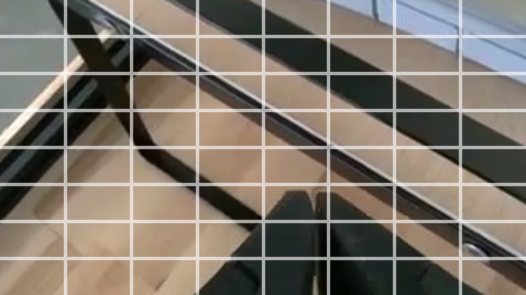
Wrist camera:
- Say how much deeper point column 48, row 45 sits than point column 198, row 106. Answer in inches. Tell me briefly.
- The front-to-back separation from point column 198, row 106 back to point column 48, row 45 is 41.2 inches.
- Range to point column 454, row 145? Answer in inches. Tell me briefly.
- In this image, the depth of point column 454, row 145 is roughly 4.8 inches.
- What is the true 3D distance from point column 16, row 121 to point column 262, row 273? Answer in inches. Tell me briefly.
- Point column 262, row 273 lies at a distance from point column 16, row 121 of about 11.6 inches.
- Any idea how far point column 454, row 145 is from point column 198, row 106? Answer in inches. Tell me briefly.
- Straight-line distance, point column 454, row 145 to point column 198, row 106: 8.8 inches.
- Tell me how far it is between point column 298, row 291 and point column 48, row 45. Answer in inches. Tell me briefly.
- Measured in 3D, the distance from point column 298, row 291 to point column 48, row 45 is 56.7 inches.
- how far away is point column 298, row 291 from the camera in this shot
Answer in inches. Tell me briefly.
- Measured from the camera, point column 298, row 291 is 2.7 inches away.
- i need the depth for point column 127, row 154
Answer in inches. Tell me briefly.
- Point column 127, row 154 is at a depth of 12.7 inches.
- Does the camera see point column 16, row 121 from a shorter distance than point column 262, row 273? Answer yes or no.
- no
